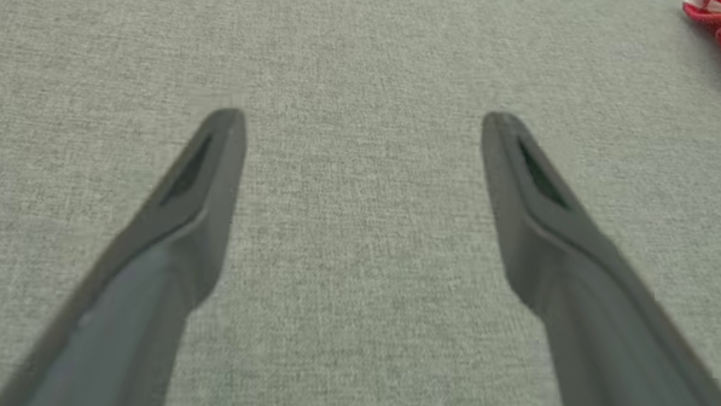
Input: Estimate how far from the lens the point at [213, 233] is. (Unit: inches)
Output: Around 3.3 in.
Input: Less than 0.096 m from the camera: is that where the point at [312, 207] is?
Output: No
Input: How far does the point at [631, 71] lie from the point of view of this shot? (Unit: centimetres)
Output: 30.1 cm.
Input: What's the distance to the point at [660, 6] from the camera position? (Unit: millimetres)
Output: 375 mm or so.
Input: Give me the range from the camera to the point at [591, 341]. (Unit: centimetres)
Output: About 6.9 cm from the camera.
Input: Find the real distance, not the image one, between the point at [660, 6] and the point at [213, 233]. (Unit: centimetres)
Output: About 38.9 cm.
